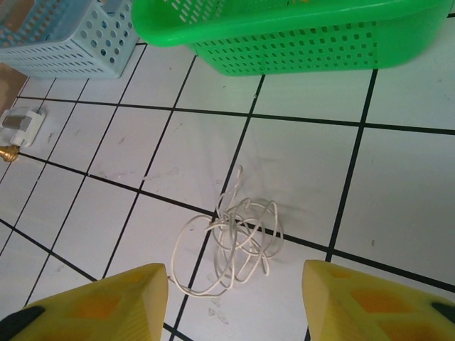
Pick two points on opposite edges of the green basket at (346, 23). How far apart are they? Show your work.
Physical size ~ 21.4 cm
Edge pixels: (142, 37), (434, 37)
Size in the image = 434 - 142 = 292 px
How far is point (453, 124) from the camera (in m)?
0.189
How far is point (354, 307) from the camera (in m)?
0.062
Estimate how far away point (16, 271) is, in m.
0.346
